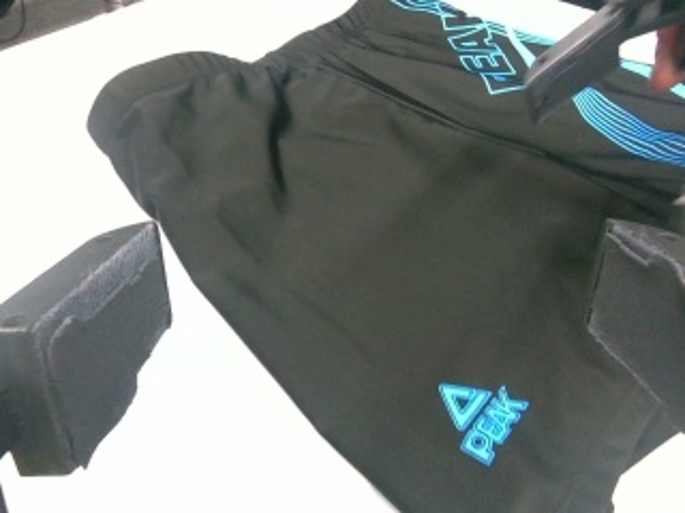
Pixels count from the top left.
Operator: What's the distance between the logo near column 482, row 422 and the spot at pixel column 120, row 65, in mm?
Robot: About 349 millimetres.
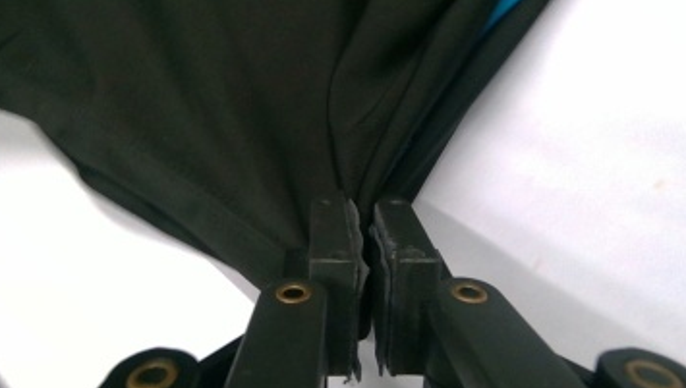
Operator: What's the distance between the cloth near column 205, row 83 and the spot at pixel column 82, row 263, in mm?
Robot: About 77 millimetres.
